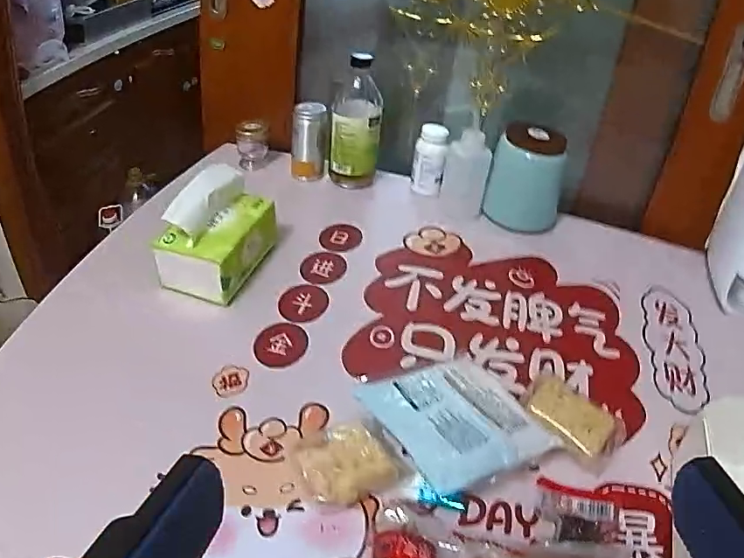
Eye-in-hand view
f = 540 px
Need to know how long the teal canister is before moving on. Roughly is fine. 15 centimeters
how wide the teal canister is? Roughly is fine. 10 centimeters
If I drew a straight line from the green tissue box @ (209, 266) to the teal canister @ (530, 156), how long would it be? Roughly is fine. 42 centimeters
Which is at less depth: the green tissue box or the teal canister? The green tissue box
